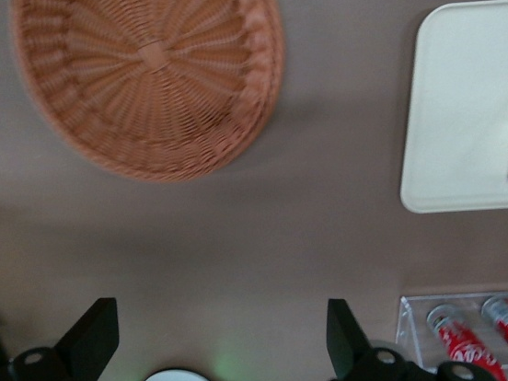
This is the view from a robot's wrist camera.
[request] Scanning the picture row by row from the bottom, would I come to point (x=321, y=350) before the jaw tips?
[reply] yes
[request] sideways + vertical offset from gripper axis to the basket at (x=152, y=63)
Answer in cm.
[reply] left 10.6 cm, up 15.8 cm
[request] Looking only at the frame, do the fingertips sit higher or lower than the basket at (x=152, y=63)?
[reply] lower
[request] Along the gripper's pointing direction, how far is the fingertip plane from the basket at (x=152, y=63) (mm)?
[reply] roughly 296 mm
